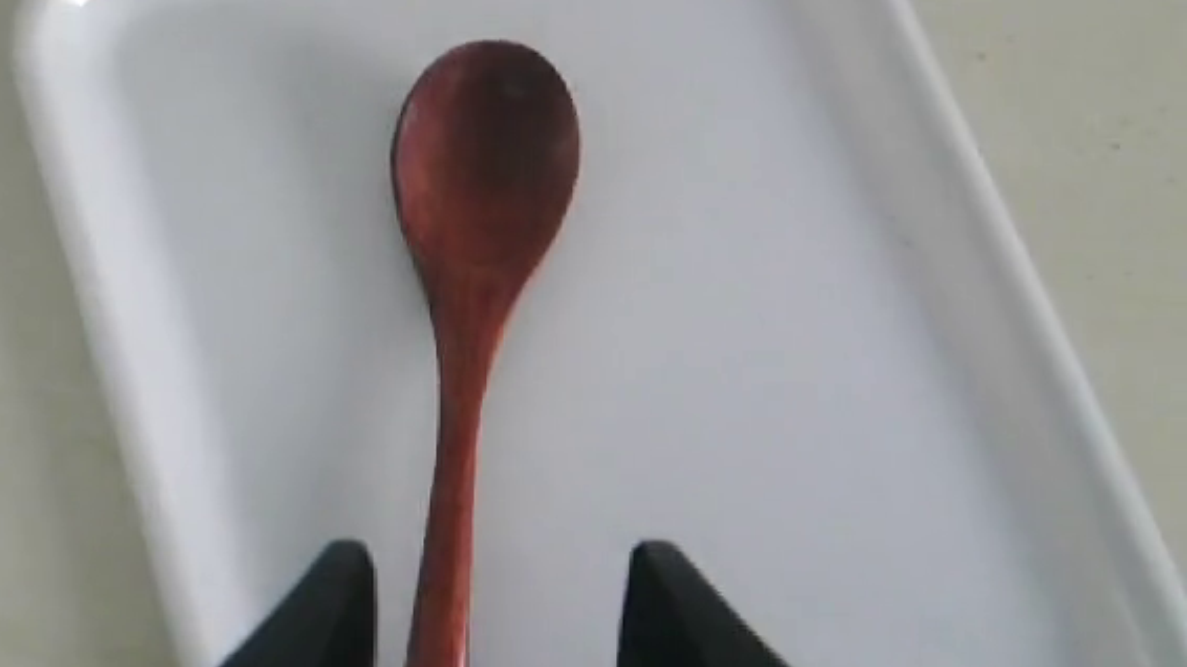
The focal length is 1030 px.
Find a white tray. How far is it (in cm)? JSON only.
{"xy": [789, 361], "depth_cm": 23.1}
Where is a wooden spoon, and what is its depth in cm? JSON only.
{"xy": [485, 158], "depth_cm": 22.3}
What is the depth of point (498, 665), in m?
0.091
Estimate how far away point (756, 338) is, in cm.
23.2
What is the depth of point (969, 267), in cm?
23.3
